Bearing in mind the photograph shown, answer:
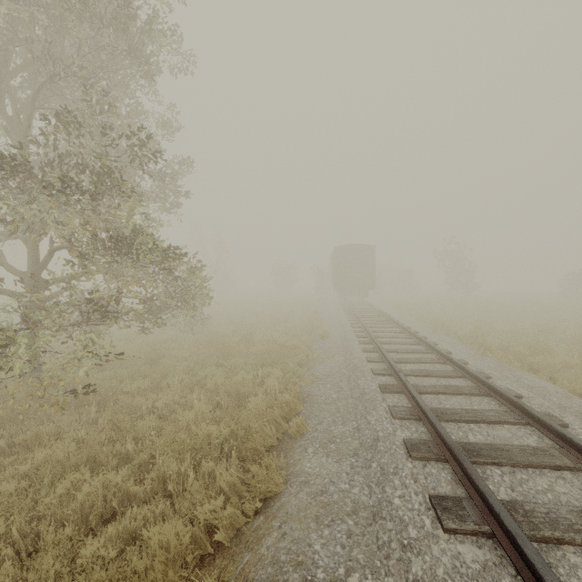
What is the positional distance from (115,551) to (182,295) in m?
6.64

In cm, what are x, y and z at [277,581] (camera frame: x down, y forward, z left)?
(235, 236, 11)

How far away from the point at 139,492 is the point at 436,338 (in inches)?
418

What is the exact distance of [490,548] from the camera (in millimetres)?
2416

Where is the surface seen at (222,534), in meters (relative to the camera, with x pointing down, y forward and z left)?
(2.65, 3.17, 0.75)

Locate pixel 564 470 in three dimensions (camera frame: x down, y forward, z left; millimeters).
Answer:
(2071, 3355, -3151)

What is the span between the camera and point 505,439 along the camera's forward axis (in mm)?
4004

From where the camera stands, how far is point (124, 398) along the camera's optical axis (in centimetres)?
616

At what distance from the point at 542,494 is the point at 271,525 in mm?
2814

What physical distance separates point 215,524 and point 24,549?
6.50 ft

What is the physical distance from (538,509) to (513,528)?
70 centimetres

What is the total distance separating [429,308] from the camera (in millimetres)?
22109

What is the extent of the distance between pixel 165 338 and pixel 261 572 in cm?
1061

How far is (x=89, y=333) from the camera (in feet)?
18.1

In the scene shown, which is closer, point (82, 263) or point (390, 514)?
point (390, 514)

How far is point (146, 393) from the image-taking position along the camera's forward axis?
23.3ft

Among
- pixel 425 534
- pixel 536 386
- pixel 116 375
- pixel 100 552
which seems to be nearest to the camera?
pixel 425 534

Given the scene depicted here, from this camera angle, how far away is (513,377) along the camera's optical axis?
269 inches

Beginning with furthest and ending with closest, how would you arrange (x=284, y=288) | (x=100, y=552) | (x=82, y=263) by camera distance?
(x=284, y=288), (x=82, y=263), (x=100, y=552)

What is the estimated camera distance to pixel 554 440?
3844 millimetres

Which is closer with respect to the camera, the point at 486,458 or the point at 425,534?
the point at 425,534

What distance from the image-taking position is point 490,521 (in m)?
2.59

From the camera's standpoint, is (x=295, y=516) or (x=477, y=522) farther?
(x=295, y=516)
